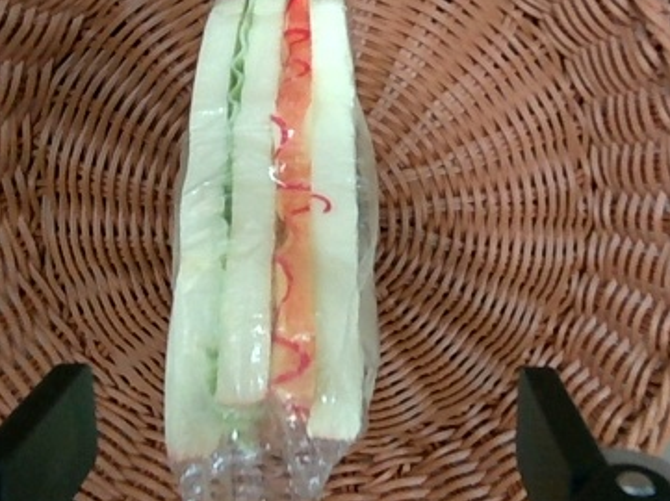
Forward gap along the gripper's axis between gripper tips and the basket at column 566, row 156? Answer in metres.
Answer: Around 0.120 m.
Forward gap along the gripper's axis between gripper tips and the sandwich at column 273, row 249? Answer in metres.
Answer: Around 0.029 m.
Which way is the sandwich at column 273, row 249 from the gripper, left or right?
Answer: Left.
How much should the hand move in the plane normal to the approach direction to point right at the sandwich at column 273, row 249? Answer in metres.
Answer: Left 0.012 m; up 0.021 m.
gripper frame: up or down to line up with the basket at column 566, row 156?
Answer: Up.
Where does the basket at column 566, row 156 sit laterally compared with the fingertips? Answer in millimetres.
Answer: Right 91 mm.
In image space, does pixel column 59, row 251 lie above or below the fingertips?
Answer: Above.
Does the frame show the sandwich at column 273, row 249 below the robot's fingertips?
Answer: No.
